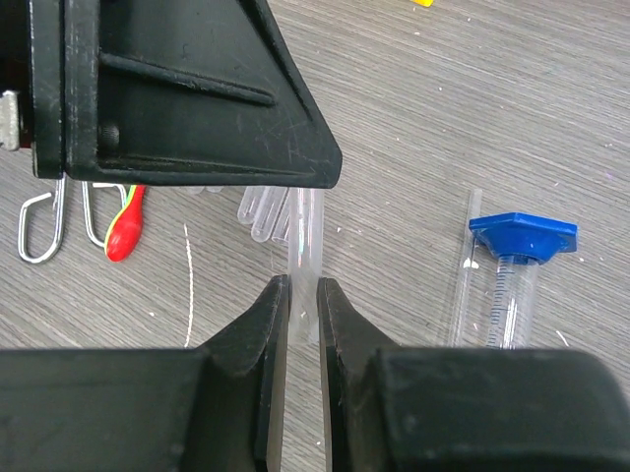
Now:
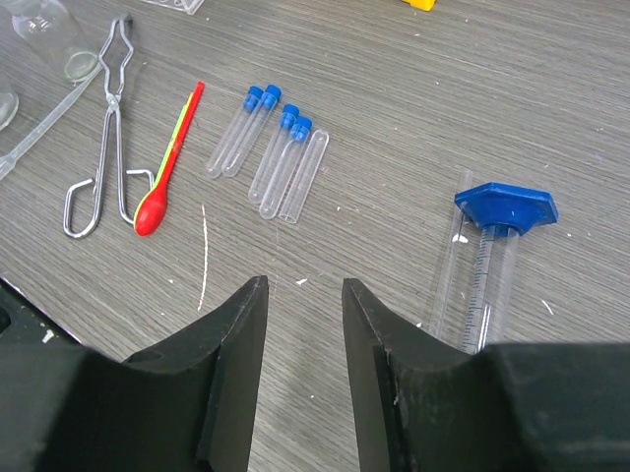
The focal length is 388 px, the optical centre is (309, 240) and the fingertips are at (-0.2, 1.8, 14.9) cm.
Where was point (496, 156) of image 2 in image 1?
[505, 173]
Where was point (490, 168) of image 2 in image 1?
[499, 186]
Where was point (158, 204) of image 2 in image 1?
[133, 224]
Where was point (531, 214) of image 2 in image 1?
[552, 246]
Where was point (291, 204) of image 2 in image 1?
[287, 225]
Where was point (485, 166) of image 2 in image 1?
[494, 184]
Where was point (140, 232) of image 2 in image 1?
[112, 257]
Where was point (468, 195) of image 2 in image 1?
[486, 222]
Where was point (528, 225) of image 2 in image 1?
[548, 256]
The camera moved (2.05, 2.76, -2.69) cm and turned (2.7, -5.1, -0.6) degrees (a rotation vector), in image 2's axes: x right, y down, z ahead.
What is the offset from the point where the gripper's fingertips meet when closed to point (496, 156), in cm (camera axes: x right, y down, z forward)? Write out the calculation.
In image 1: (505, 173)
Lens distortion: small
With the camera's turn undone = (505, 173) rotated by (-2.7, 5.1, 0.6) degrees = (550, 191)
Disparity in x = 550 - 496 = 54 px
Pixels from centre = 550 - 309 = 241 px
Depth = (focal length · move right - pixels from centre · move ahead) / disparity = (388 · 2.05 - 241 · (-2.69)) / 54 = (795.4 - (-648.29)) / 54 = 1443.69 / 54 = 26.7 cm
Right of the camera = (x - centre x) · depth / focal length = (496 - 309) · 26.7 / 388 = 12.9 cm
Down from the camera = (y - centre y) · depth / focal length = (156 - 240) · 26.7 / 388 = -5.8 cm
Offset = (right, down, depth) - fingertips = (12.9, -5.8, 26.7) - (-0.2, 1.8, 14.9) = (13.1, -7.6, 11.8) cm
Is that point where the fingertips would close? no
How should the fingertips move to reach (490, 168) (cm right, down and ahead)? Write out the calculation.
In image 1: (499, 186)
Lens distortion: small
With the camera's turn undone = (499, 186) rotated by (-2.7, 5.1, 0.6) degrees = (543, 205)
Disparity in x = 543 - 490 = 53 px
Pixels from centre = 543 - 309 = 234 px
Depth = (focal length · move right - pixels from centre · move ahead) / disparity = (388 · 2.05 - 234 · (-2.69)) / 53 = (795.4 - (-629.46)) / 53 = 1424.86 / 53 = 26.9 cm
Right of the camera = (x - centre x) · depth / focal length = (490 - 309) · 26.9 / 388 = 12.5 cm
Down from the camera = (y - centre y) · depth / focal length = (168 - 240) · 26.9 / 388 = -5.0 cm
Offset = (right, down, depth) - fingertips = (12.5, -5.0, 26.9) - (-0.2, 1.8, 14.9) = (12.7, -6.8, 12.0) cm
Is that point where the fingertips would close? no
